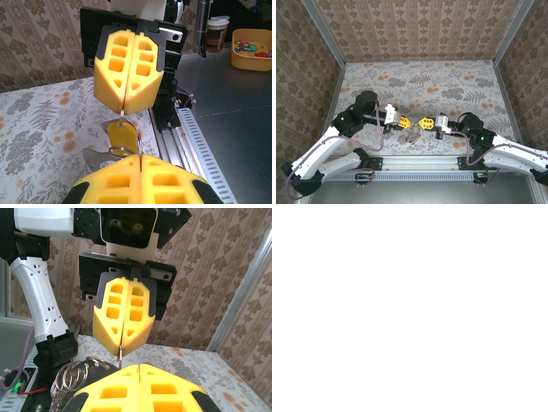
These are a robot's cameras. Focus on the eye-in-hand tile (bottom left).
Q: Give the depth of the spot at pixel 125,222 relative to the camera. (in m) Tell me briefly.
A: Looking through the camera, the spot at pixel 125,222 is about 0.133 m away.
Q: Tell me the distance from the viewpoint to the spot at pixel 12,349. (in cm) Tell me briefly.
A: The z-distance from the camera to the spot at pixel 12,349 is 51.3 cm.
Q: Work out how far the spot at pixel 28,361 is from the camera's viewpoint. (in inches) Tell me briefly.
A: Looking through the camera, the spot at pixel 28,361 is about 19.2 in away.
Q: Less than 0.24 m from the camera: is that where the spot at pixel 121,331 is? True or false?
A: True
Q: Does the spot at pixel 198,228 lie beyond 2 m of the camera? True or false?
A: False
